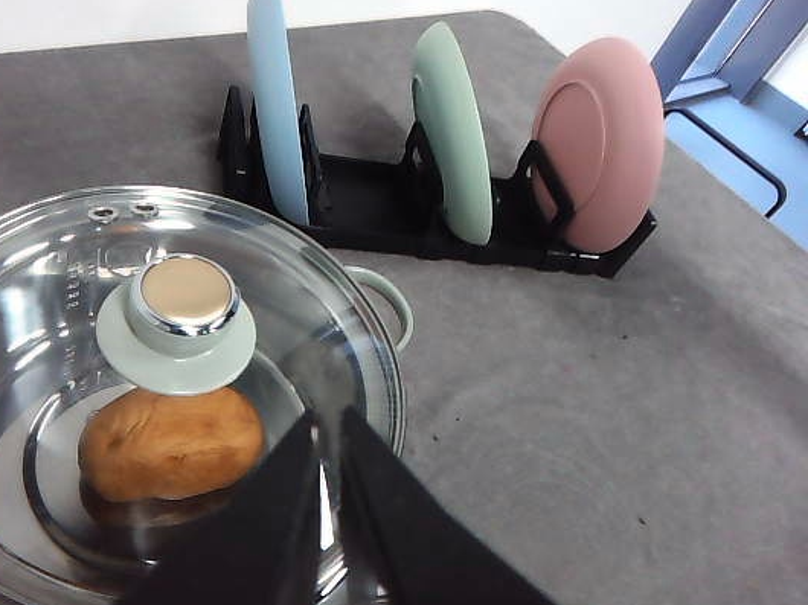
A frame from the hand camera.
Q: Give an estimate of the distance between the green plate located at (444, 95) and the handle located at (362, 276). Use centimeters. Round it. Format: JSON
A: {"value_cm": 18}
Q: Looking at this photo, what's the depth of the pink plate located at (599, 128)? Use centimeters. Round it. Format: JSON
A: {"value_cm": 60}
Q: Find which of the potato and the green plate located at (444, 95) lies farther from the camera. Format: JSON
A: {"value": "green plate"}
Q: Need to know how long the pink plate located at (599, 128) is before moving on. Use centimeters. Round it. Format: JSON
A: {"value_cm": 18}
